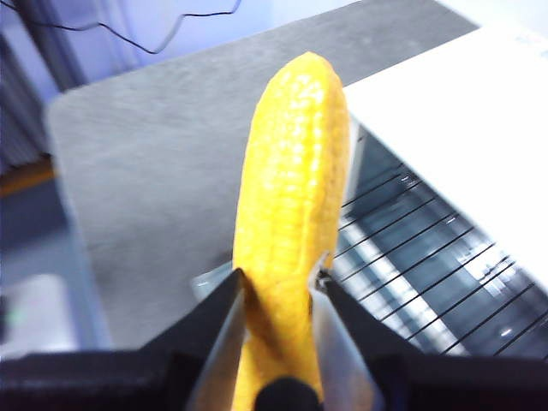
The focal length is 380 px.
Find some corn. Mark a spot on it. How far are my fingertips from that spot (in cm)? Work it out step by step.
Where the fingertips would meet: at (280, 278), depth: about 13.4 cm
Corn: at (294, 175), depth: about 11.8 cm
Ahead = object depth - fingertip depth = 11.8 - 13.4 = -1.6 cm
Right of the fingertips: about 0.4 cm
Down from the fingertips: about -3.5 cm
Total distance = sqrt(ahead^2 + right^2 + down^2) = sqrt((-1.6)^2 + 0.4^2 + (-3.5)^2) = 3.9 cm
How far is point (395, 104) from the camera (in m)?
0.309
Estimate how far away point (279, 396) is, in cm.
11.5
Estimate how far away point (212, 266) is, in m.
0.448
